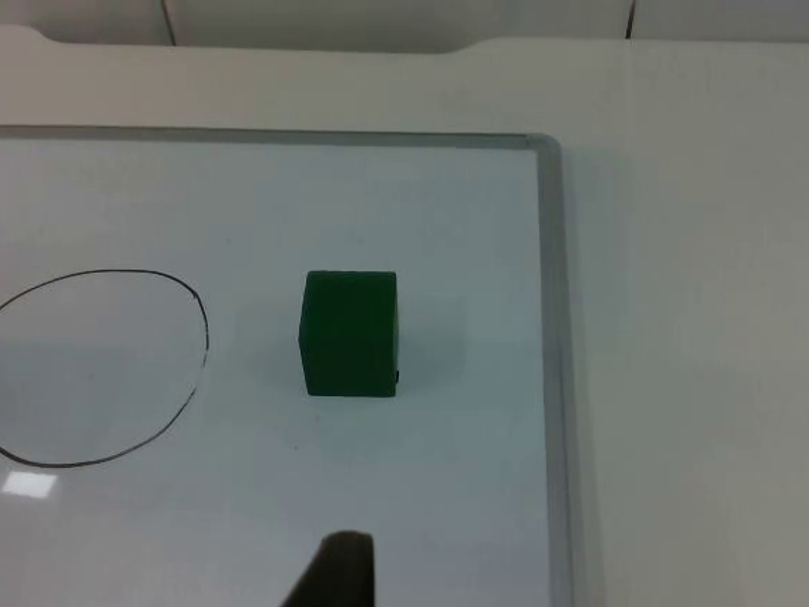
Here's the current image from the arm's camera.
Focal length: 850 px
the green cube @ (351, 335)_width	5.0cm.
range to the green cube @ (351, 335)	42.8cm.
